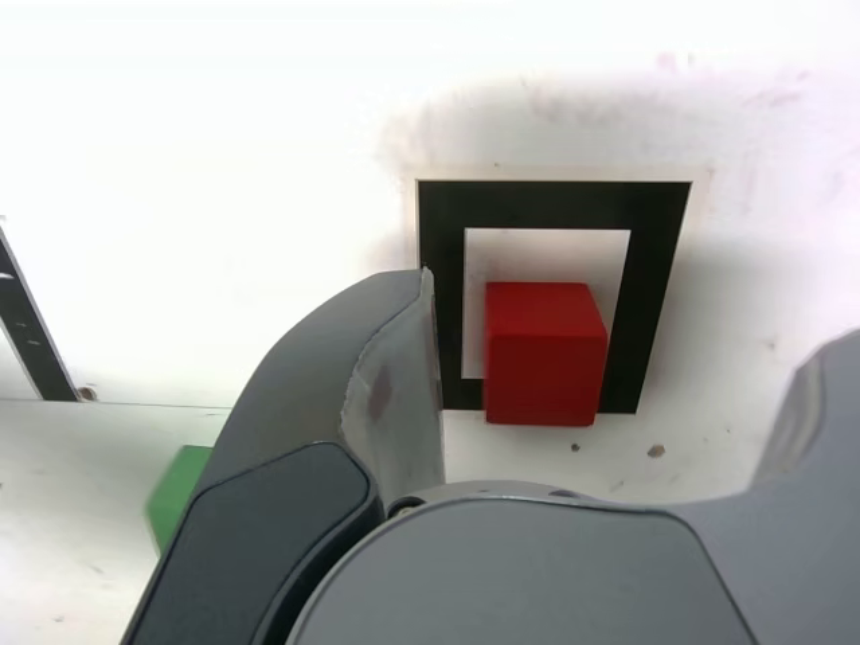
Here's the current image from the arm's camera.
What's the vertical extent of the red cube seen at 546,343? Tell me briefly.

It stands 4.0cm high.

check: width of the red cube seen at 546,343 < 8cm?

yes

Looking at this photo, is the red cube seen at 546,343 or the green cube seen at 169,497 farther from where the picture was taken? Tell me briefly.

the green cube

